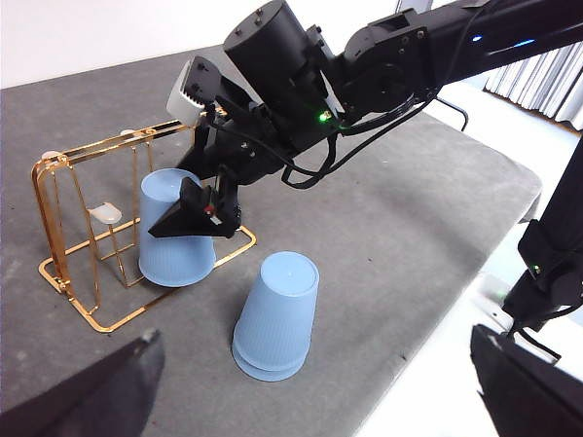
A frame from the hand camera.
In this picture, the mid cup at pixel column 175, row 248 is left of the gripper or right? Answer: left
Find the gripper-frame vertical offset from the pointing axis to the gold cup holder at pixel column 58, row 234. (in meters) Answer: The up/down offset of the gold cup holder at pixel column 58, row 234 from the tool axis, in the gripper's own frame, is 0.081 meters down.
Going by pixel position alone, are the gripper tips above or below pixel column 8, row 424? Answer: The gripper tips appear above pixel column 8, row 424 in the photo.
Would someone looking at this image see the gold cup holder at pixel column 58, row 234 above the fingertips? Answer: Yes.
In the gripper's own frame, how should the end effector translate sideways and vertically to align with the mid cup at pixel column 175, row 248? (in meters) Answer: The alignment correction needed for the mid cup at pixel column 175, row 248 in the gripper frame is 0.150 meters left and 0.104 meters down.
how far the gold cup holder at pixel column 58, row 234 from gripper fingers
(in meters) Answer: The fingertips are 0.403 meters from the gold cup holder at pixel column 58, row 234.
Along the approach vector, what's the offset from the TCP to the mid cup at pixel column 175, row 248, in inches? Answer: About 12.6 inches, forward only.
